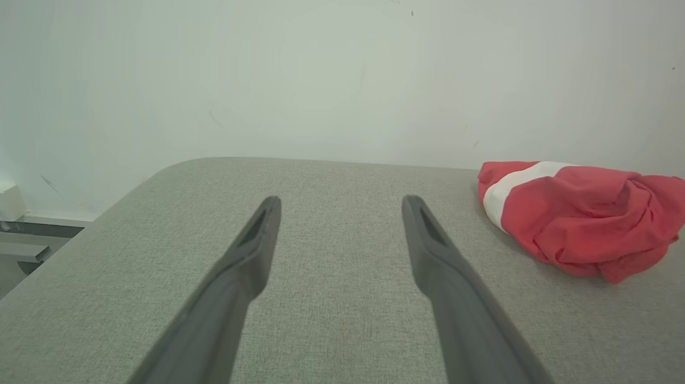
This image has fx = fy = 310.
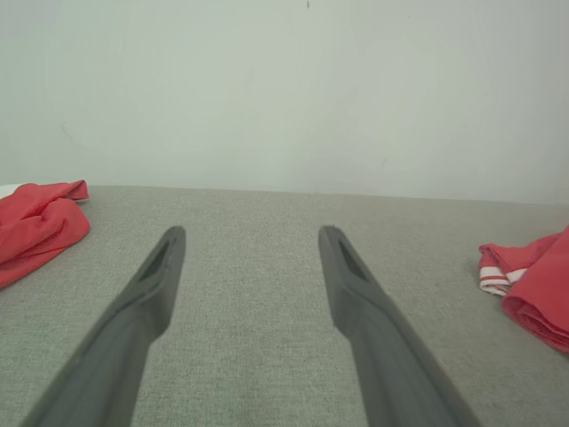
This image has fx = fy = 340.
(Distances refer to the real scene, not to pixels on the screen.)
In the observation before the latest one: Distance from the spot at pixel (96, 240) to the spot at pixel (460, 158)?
My estimate is 66 cm.
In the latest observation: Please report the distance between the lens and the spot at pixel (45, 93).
About 51 cm.
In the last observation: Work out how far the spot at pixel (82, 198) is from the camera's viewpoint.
The spot at pixel (82, 198) sits about 38 cm away.
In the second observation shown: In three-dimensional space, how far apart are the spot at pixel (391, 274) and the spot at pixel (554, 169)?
approx 60 cm
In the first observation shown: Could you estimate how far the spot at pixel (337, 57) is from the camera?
Maybe 60 cm.
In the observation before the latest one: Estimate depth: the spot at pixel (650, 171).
69 cm, roughly.
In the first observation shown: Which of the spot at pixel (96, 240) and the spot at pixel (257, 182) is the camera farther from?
That's the spot at pixel (257, 182).
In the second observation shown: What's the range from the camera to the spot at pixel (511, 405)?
About 22 cm.
